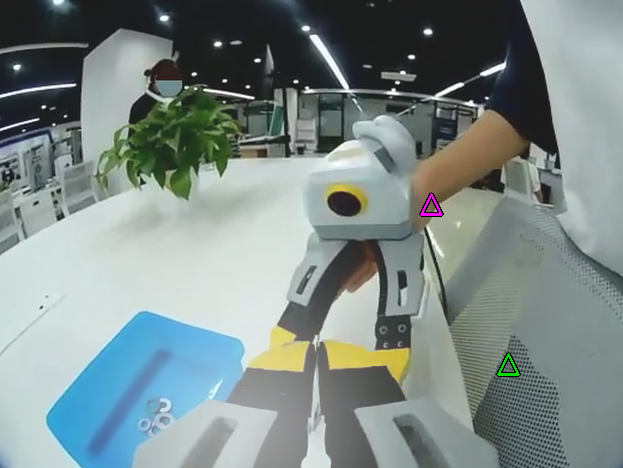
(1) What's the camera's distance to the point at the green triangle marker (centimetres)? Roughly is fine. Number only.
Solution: 17
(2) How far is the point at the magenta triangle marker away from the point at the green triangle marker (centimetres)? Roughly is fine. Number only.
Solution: 19
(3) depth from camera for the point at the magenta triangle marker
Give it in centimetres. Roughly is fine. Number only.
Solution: 22
